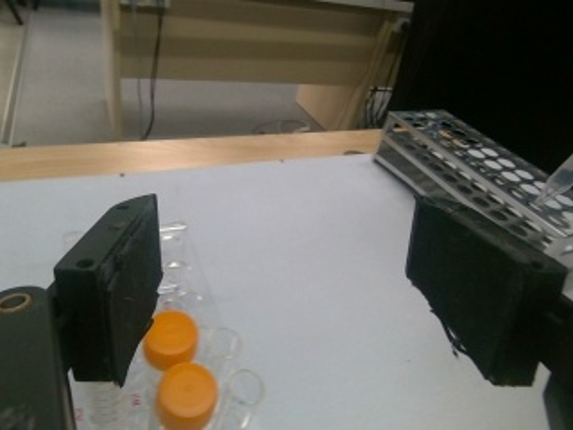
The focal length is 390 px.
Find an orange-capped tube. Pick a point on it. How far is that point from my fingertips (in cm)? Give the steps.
Where the fingertips would meet: pixel (279, 221), depth ≈ 11.2 cm
Orange-capped tube: pixel (188, 391), depth ≈ 13.1 cm
Ahead = object depth - fingertip depth = 13.1 - 11.2 = 1.9 cm
Right of the fingertips ≈ -2.9 cm
Down from the fingertips ≈ 5.8 cm
Distance = √(ahead² + right² + down²) = √(1.9² + (-2.9)² + 5.8²) = 6.8 cm
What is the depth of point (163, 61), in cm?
146.1
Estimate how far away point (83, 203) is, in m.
0.38
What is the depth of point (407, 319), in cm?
33.0
